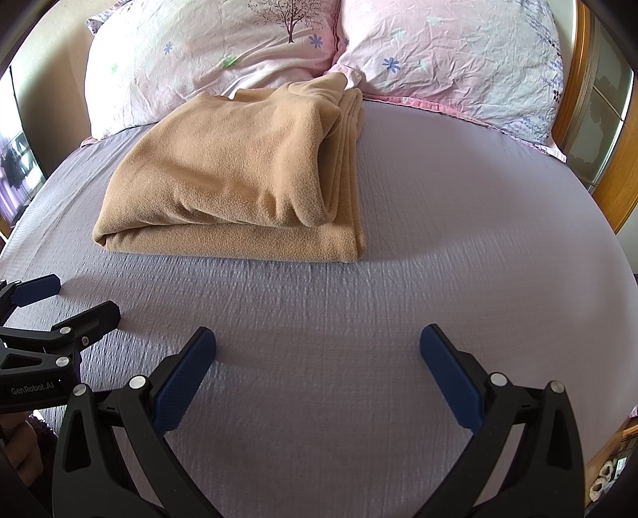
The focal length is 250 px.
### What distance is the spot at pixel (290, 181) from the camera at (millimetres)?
109 mm

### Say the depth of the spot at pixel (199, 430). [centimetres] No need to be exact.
9 cm

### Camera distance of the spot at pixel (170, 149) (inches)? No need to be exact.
6 in

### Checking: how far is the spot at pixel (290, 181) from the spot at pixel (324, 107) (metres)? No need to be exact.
0.06 m

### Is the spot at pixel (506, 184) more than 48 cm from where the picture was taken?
no

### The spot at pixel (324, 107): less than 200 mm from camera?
yes

